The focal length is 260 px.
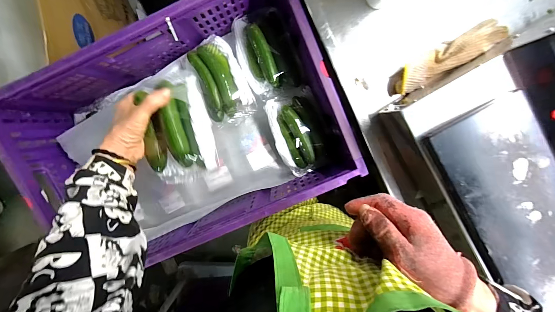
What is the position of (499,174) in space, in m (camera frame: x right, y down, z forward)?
(0.292, 0.024, 0.342)

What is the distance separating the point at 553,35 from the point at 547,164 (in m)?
0.155

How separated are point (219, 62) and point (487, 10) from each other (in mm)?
474

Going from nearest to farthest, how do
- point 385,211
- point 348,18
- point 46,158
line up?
point 385,211
point 348,18
point 46,158

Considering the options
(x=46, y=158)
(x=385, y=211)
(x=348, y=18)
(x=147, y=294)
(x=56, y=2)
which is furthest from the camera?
(x=147, y=294)

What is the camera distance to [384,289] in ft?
0.632

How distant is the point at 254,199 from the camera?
1.928 feet

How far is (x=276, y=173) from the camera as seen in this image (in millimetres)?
601

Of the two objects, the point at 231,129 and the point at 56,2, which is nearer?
the point at 231,129

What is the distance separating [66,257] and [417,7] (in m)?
0.606

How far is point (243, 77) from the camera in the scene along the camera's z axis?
1.798 ft

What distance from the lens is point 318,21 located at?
0.415m

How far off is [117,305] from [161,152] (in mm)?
239

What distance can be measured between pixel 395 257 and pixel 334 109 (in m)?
0.267

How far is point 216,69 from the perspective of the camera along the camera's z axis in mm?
515

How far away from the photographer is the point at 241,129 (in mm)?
600

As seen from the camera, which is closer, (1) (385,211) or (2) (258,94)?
(1) (385,211)

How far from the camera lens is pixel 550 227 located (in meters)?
0.344

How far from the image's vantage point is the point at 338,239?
34.0cm

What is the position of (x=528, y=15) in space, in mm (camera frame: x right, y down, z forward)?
(410, -230, 424)

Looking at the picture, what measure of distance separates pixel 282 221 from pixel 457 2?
48.4cm

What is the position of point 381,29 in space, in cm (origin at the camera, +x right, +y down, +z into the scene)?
(17.3, -21.1, 43.2)

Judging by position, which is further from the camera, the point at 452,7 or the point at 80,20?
the point at 80,20
